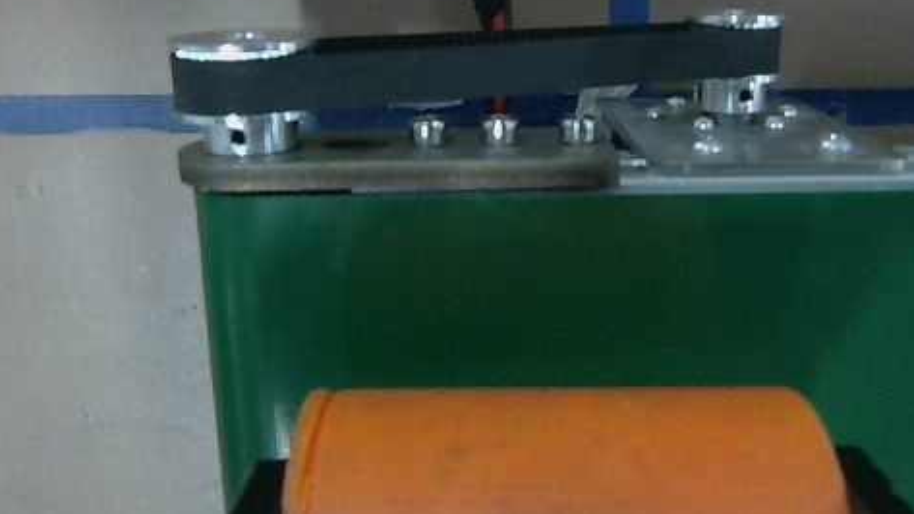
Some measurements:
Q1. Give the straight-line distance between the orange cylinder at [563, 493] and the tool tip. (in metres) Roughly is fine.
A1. 0.04

